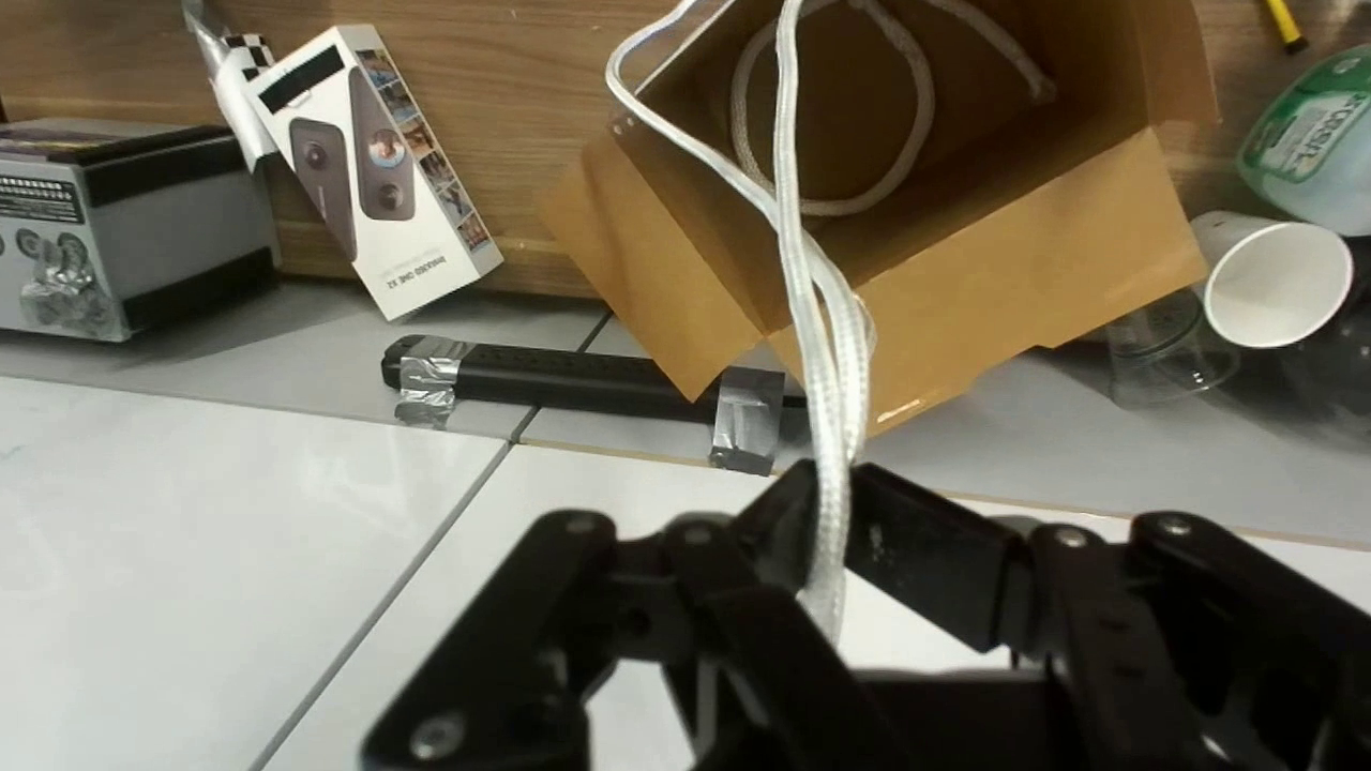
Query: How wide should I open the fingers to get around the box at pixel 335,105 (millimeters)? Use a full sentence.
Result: The physical width of the box at pixel 335,105 comes out to 122 mm.
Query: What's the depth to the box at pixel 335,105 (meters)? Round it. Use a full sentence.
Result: The z-distance from the camera to the box at pixel 335,105 is 0.66 m.
